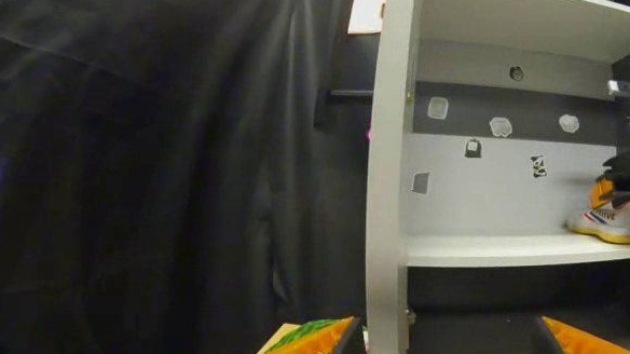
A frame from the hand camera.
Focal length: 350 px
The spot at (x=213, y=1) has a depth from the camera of 30 in.
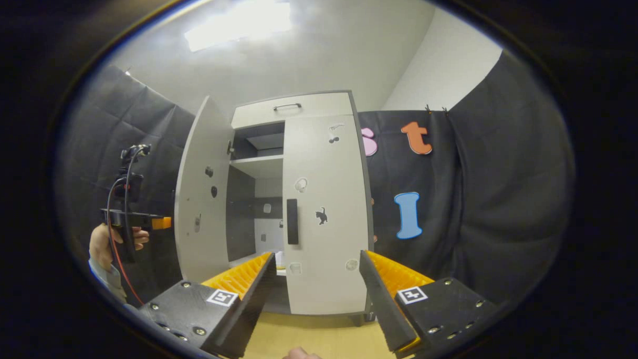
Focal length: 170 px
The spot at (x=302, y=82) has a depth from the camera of 76 in.
